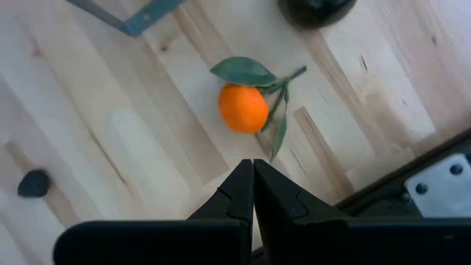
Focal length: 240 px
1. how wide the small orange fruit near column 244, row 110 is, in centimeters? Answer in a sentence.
The width across the small orange fruit near column 244, row 110 works out to 3.9 centimeters.
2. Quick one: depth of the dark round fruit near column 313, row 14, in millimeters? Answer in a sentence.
Relative to the camera, the dark round fruit near column 313, row 14 sits at a depth of 171 millimeters.
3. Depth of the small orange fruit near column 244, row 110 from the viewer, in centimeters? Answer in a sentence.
From where the picture was taken, the small orange fruit near column 244, row 110 is about 18.0 centimeters away.
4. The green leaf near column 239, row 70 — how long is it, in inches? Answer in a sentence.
The physical length of the green leaf near column 239, row 70 comes to roughly 1.9 inches.
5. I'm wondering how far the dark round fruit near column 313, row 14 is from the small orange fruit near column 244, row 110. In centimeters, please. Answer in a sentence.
Taking depth into account, the small orange fruit near column 244, row 110 and the dark round fruit near column 313, row 14 are 8.4 centimeters apart.
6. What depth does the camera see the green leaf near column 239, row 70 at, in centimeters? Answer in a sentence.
The z-distance from the camera to the green leaf near column 239, row 70 is 18.4 centimeters.
